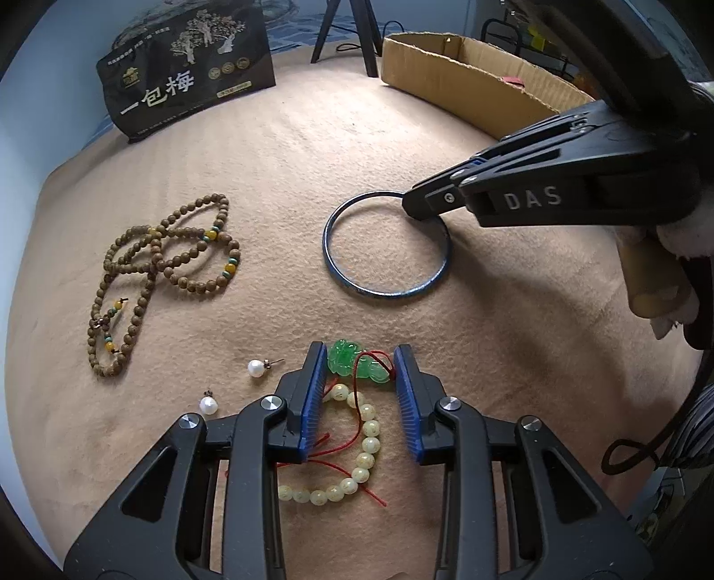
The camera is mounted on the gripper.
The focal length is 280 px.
Query: Measured from the camera, is the point at (154, 155) farther than the point at (139, 299)?
Result: yep
Query: If I'm looking through this camera, how far away is the point at (421, 366)?
Result: It's about 11.9 cm away.
Query: distance from camera to the point at (525, 478)?
Result: About 4.6 cm from the camera.
Query: When you look at this picture and think about how far things are from the camera, which would you say is nearer, the point at (528, 207) or the point at (463, 304)?
Result: the point at (528, 207)
